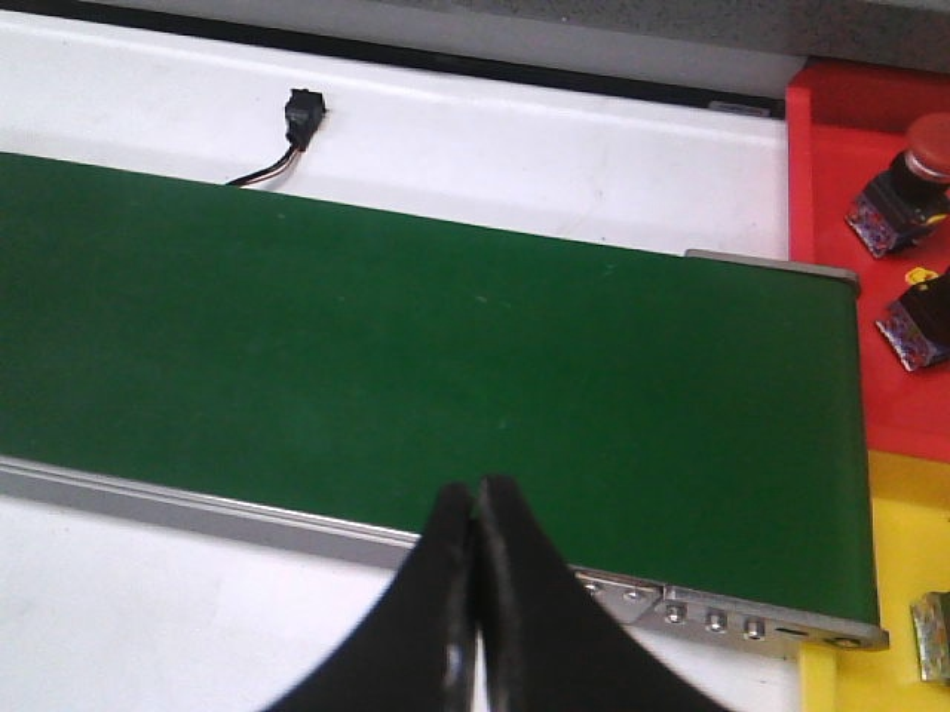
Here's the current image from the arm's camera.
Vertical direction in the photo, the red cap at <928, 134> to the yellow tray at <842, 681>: down.
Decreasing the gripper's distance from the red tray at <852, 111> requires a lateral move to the right.
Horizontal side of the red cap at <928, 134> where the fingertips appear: left
